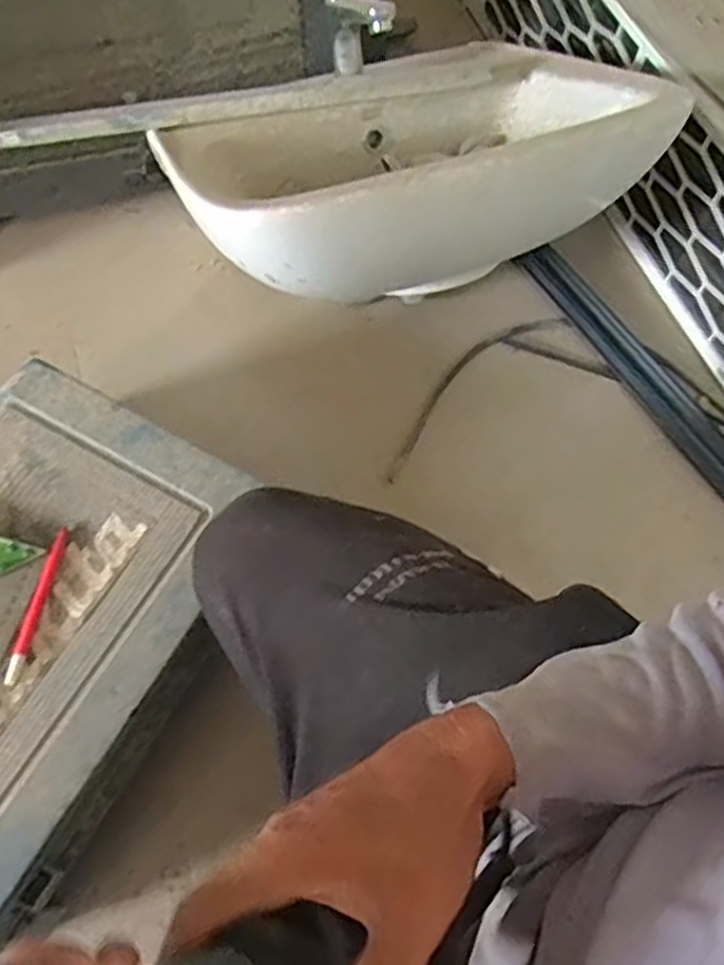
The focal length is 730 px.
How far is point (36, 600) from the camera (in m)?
0.598
